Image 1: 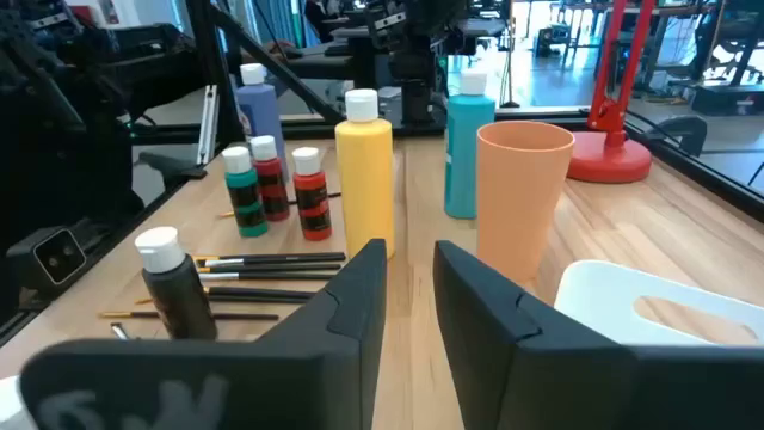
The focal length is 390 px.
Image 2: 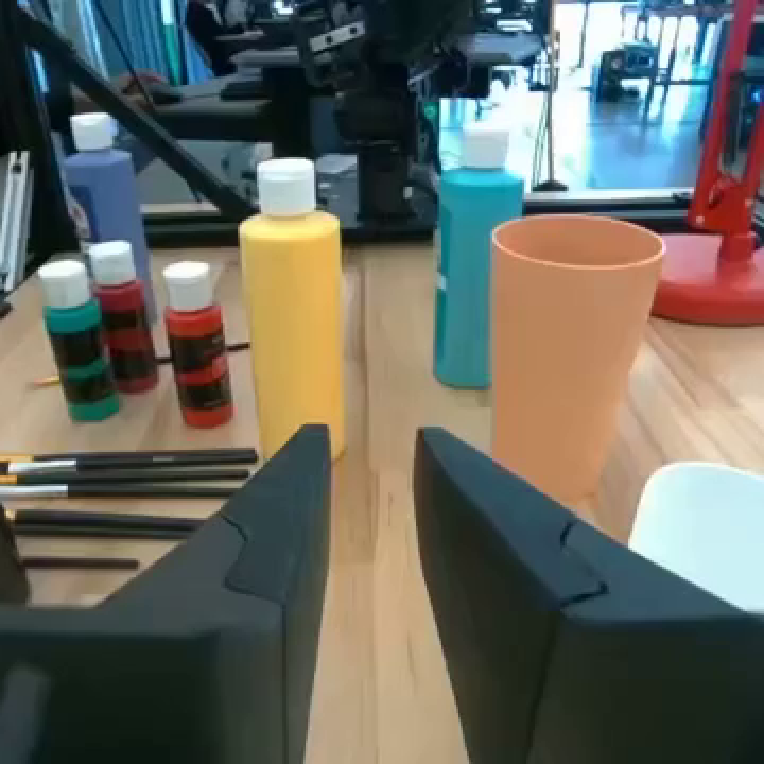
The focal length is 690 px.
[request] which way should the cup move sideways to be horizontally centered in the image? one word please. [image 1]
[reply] left
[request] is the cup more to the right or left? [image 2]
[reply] right
